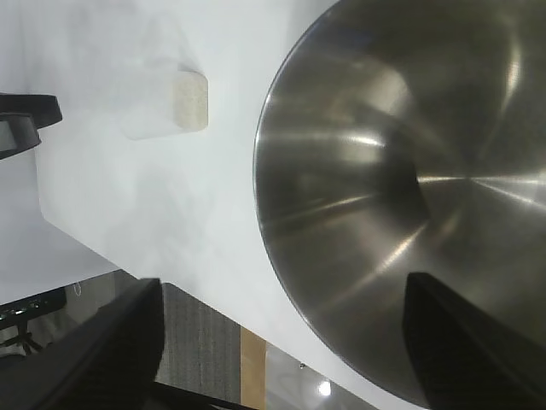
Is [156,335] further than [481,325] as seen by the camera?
Yes

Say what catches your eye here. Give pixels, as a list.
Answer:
- container [410, 196]

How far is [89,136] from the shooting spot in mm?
462

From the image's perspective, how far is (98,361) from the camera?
82mm

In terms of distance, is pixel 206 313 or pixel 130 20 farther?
pixel 206 313

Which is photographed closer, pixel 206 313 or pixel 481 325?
pixel 481 325

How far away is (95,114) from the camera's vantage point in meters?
0.44

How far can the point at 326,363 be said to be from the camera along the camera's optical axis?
0.29 meters

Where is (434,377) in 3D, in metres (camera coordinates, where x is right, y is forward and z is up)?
(0.037, 0.103, -0.042)

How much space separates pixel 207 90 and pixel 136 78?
99mm

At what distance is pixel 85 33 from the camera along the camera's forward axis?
43.1 cm

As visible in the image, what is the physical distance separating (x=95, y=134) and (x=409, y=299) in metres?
0.41

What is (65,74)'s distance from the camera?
0.47 meters

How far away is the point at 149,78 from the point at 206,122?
76 millimetres

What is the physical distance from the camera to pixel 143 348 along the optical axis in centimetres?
10.5

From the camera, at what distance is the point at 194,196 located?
360 millimetres

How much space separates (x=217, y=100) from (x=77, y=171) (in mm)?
252

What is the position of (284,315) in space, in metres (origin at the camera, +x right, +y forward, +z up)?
(0.006, 0.308, -0.084)
